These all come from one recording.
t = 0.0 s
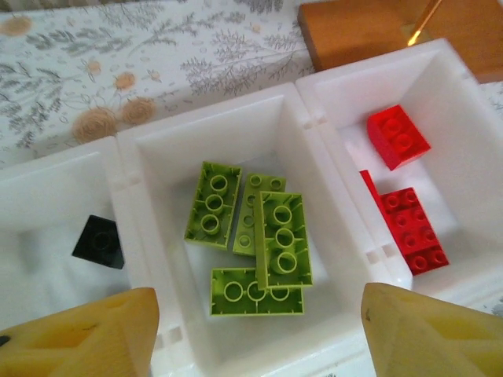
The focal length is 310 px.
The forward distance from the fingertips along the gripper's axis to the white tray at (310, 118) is 0.128m.
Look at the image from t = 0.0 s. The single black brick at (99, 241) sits 0.172m from the gripper's fingertips.
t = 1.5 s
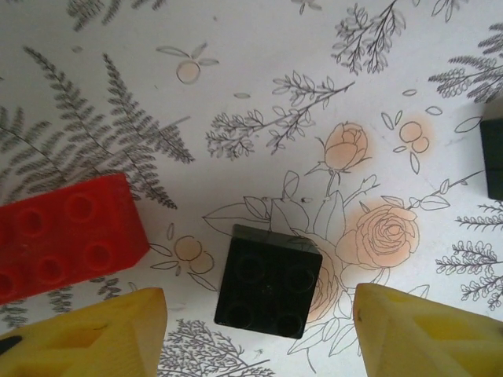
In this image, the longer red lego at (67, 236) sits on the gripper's left.
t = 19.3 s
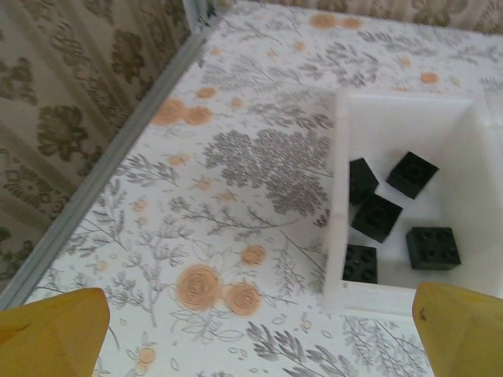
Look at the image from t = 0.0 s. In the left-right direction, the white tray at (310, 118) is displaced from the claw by 0.034m to the right.
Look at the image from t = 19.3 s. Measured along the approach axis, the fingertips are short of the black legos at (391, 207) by 0.163m.
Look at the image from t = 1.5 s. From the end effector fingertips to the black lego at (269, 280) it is 0.009m.
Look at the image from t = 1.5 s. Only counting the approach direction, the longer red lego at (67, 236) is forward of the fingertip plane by 0.011m.
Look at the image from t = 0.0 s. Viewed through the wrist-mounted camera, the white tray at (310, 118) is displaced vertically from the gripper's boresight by 0.027m up.
